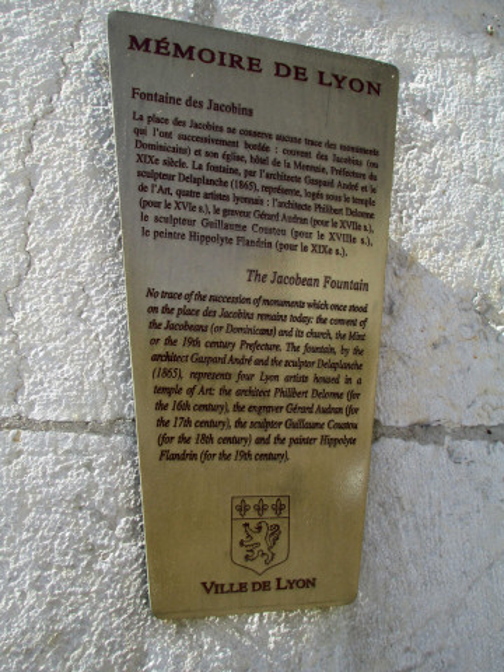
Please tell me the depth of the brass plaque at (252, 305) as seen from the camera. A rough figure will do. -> 0.69 m
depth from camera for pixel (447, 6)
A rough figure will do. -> 0.79 m
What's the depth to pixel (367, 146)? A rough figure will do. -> 0.72 m
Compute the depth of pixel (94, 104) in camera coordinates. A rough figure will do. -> 0.70 m
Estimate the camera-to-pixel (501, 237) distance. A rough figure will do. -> 0.79 m
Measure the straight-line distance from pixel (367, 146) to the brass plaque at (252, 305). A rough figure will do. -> 0.15 m
